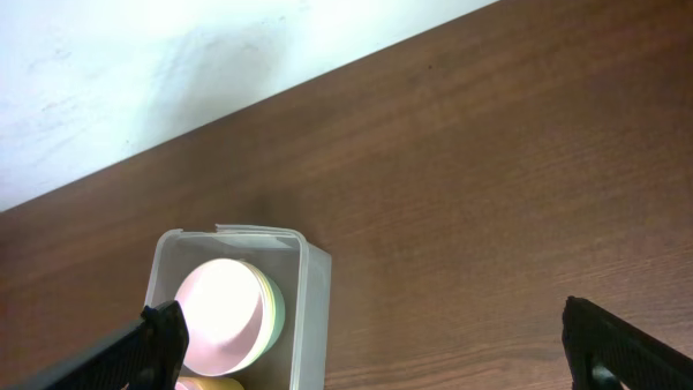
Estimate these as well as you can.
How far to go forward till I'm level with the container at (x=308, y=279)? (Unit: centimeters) about 23.5cm
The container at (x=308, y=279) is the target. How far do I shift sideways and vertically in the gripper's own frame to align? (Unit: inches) 2.4in to the left / 6.9in down
